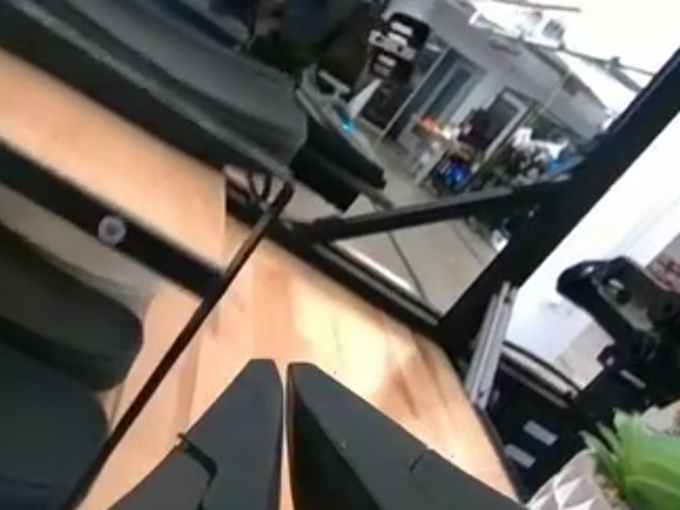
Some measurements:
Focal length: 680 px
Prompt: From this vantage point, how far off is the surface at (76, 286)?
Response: Approximately 0.338 meters.

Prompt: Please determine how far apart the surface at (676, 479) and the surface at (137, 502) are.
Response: Approximately 0.328 meters.

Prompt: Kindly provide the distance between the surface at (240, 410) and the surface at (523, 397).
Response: Approximately 0.800 meters.

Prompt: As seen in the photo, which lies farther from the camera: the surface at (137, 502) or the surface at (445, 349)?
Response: The surface at (445, 349).

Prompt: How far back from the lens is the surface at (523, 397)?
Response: Approximately 0.838 meters.

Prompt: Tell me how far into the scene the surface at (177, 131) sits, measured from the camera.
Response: Approximately 0.225 meters.

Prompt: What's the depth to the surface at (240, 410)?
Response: Approximately 0.083 meters.

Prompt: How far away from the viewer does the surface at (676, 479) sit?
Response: Approximately 0.331 meters.

